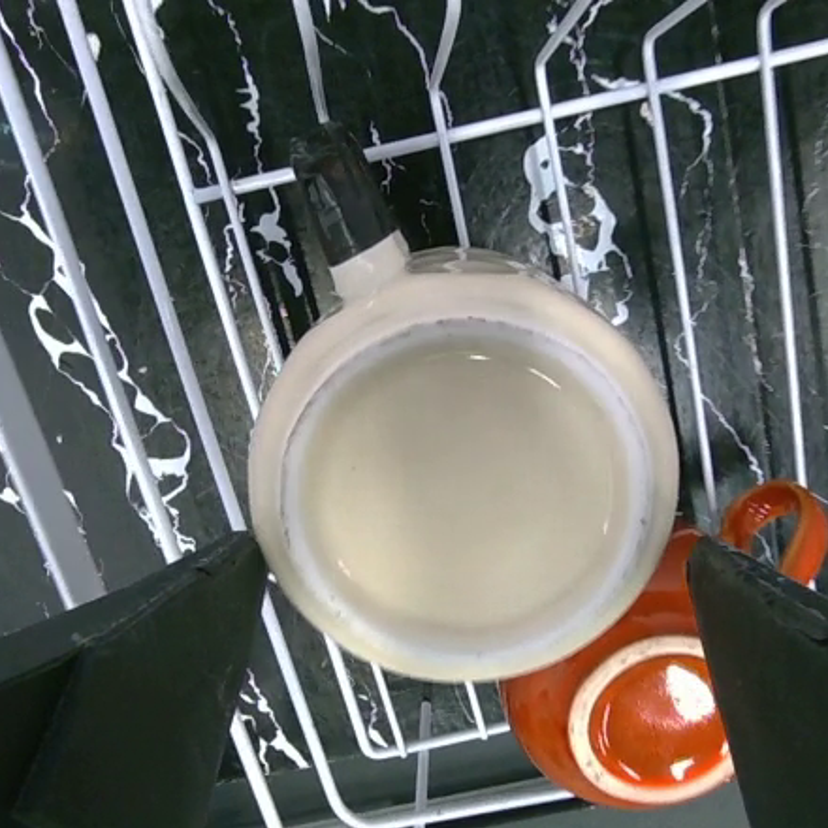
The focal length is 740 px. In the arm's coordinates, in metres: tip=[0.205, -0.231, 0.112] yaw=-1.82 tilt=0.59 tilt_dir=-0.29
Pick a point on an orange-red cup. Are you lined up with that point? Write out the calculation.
Orange-red cup: at (635, 727)
Going straight down, the gripper lands at: (478, 553)
Offset right in the image: about 0.040 m
Offset up in the image: about -0.057 m
Image right, in the arm's axes = (cos(yaw), sin(yaw)) = (cos(-1.82), sin(-1.82)) = (-0.247, -0.969)
Image up, in the arm's axes = (-sin(yaw), cos(yaw)) = (0.969, -0.247)
Move = offset right * image right + offset up * image up = 0.040 * (-0.247, -0.969) + (-0.057) * (0.969, -0.247) = (-0.065, -0.025) m
Target = tip + move = (0.205, -0.231) + (-0.065, -0.025) = (0.140, -0.256) m
Length of the move = sqrt((-0.065)^2 + (-0.025)^2) = 0.070 m
Lined up (within 0.02 m)? 0.070 >= 0.02, so no
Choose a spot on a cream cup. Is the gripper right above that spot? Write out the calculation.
Cream cup: at (458, 480)
Going straight down, the gripper lands at: (478, 553)
Offset right in the image: about -0.005 m
Offset up in the image: about 0.018 m
Image right, in the arm's axes = (cos(yaw), sin(yaw)) = (cos(-1.82), sin(-1.82)) = (-0.247, -0.969)
Image up, in the arm's axes = (-sin(yaw), cos(yaw)) = (0.969, -0.247)
Move = offset right * image right + offset up * image up = -0.005 * (-0.247, -0.969) + 0.018 * (0.969, -0.247) = (0.019, 0.000) m
Target = tip + move = (0.205, -0.231) + (0.019, 0.000) = (0.224, -0.231) m
Length of the move = sqrt(0.019^2 + 0.000^2) = 0.019 m
Lined up (within 0.02 m)? 0.019 < 0.02, so yes
